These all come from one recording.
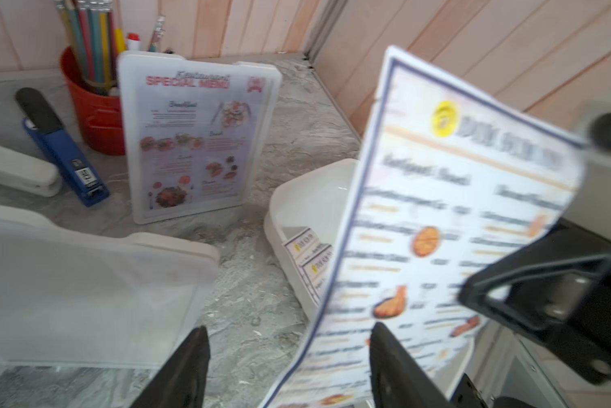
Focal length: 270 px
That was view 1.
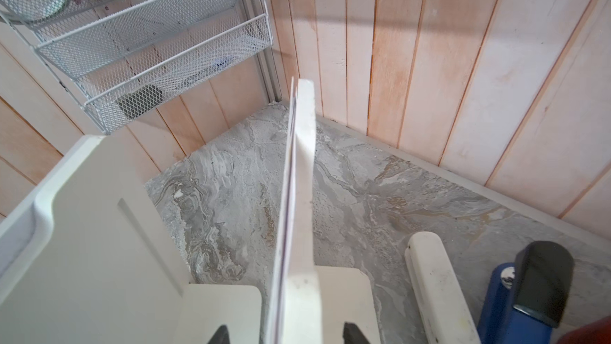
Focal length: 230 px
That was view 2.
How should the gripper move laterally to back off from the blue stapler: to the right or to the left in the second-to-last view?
right
